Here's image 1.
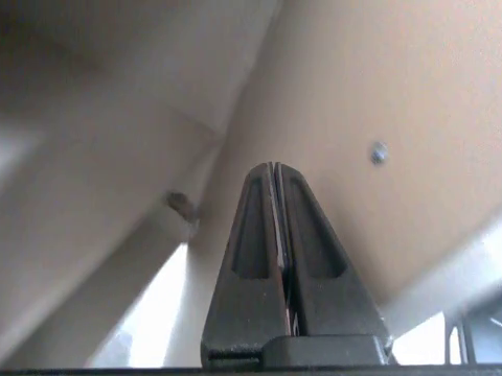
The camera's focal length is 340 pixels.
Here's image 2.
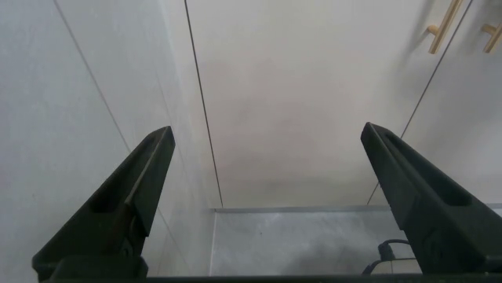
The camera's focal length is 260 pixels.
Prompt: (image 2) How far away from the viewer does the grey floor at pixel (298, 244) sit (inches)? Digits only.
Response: 28.0

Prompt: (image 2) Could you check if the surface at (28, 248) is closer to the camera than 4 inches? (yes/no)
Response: No

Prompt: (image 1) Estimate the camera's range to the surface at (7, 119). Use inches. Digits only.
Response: 15.2

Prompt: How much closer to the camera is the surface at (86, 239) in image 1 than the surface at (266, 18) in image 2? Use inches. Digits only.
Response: 1.9

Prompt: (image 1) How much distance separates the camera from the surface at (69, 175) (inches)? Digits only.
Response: 14.3

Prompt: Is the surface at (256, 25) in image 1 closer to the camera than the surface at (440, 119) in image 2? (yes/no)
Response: Yes

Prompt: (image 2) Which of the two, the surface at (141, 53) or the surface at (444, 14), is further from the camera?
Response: surface at (444, 14)

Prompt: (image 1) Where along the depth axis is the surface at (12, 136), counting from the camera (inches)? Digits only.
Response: 14.7

